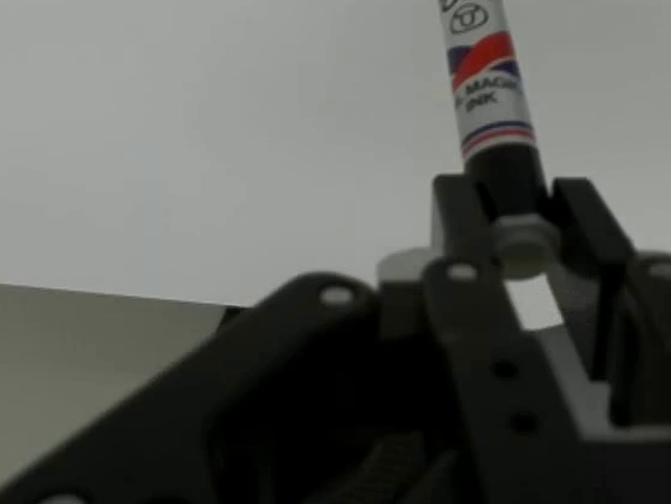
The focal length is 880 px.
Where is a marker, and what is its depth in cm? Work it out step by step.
Position in the image: (496, 138)
Edges: (449, 72), (516, 58)
Span in the image = sqrt((516 - 449)**2 + (72 - 58)**2) = 68 px
Real span ~ 1.5 cm
Distance = focal length * real span / span in the image = 880 * 1.5 / 68 = 19.4 cm
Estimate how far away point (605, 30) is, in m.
0.42
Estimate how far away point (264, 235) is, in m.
0.56
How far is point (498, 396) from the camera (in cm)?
9.3
